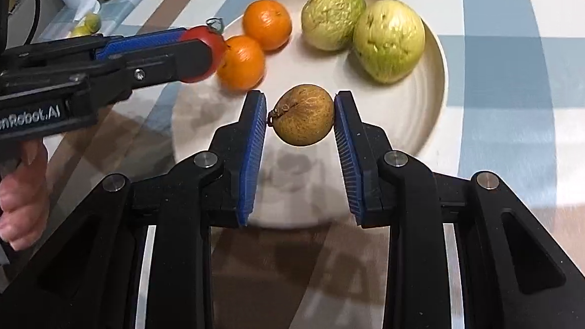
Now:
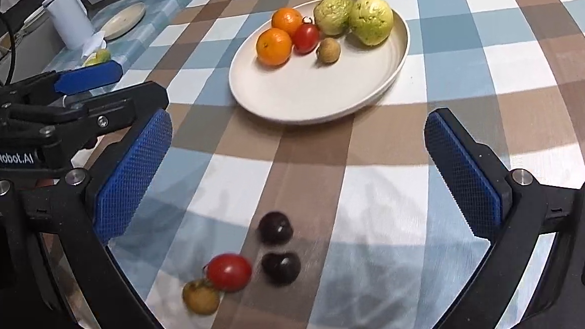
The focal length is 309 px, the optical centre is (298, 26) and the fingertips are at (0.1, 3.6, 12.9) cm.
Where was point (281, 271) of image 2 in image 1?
out of view
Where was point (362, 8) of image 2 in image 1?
[375, 25]
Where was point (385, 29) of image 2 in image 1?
[409, 63]
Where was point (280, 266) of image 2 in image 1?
out of view
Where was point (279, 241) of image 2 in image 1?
out of view
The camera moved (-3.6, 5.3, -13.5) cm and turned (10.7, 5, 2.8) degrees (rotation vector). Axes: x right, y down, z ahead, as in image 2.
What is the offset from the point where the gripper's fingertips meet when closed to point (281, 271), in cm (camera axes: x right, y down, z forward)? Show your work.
Match in image 1: out of view, so can't triangulate
Estimated depth ≈ 15.7 cm
Right of the camera ≈ -1.2 cm
Down from the camera ≈ 16.3 cm
From the fingertips = (right, down, depth) − fingertips = (-1.2, 16.3, 15.7) − (0.1, 3.6, 12.9) = (-1.3, 12.7, 2.8) cm
Between the fingers? no
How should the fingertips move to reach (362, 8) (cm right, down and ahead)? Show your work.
Match in image 1: (375, 25)
Lens distortion: small
With the camera's turn undone = (375, 25) rotated by (-10.7, -5, -2.8) degrees = (349, 80)
Shift in y = 80 − 8 = 72 px
Pixels from centre = 80 − 26 = 54 px
Depth = (focal length × move down − pixels from centre × move ahead) / shift = (309 × 5.3 − 54 × (-13.5)) / 72 = (1637.7 − (-729)) / 72 = 2366.7 / 72 = 32.9 cm
Right of the camera = (x − centre x) × depth / focal length = (362 − 298) × 32.9 / 309 = 6.8 cm
Down from the camera = (y − centre y) × depth / focal length = (8 − 26) × 32.9 / 309 = -1.9 cm
From the fingertips = (right, down, depth) − fingertips = (6.8, -1.9, 32.9) − (0.1, 3.6, 12.9) = (6.7, -5.5, 20.0) cm
Between the fingers? no
